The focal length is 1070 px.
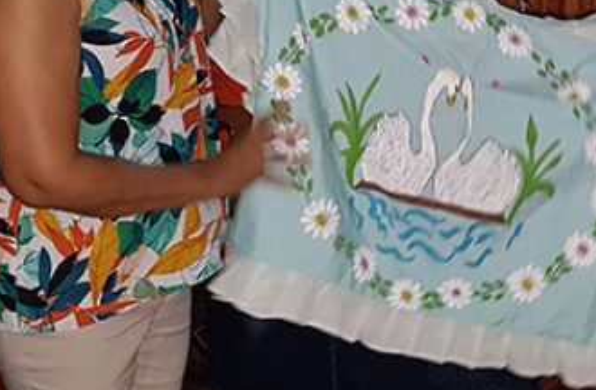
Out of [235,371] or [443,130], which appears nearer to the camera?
[443,130]

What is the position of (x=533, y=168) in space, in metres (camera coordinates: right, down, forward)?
(0.37, -0.04, 1.65)

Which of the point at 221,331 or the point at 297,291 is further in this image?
the point at 221,331

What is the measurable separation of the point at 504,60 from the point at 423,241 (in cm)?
31

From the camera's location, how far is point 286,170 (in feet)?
5.06

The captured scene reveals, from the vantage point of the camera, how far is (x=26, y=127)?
4.13ft

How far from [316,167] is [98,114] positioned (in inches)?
13.9

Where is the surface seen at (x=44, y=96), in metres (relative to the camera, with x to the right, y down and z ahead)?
(-0.29, -0.12, 1.25)

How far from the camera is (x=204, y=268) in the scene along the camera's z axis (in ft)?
5.09

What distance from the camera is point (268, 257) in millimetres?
1557

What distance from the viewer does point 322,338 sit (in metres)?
1.89

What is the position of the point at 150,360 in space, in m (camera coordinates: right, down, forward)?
(-0.21, 0.24, 1.58)

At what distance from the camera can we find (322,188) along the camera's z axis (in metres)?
1.58

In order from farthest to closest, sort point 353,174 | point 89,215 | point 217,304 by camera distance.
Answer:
point 217,304, point 353,174, point 89,215

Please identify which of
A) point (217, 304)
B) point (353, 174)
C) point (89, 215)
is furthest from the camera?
point (217, 304)

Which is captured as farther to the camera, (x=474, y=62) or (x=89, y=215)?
(x=474, y=62)

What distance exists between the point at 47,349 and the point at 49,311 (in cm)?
6

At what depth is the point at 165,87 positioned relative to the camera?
143 centimetres

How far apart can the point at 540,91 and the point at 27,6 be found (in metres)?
0.80

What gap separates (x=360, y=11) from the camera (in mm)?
1605

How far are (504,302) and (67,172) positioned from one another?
74 centimetres

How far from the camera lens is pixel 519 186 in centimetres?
165

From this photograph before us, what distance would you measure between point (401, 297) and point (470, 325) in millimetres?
123
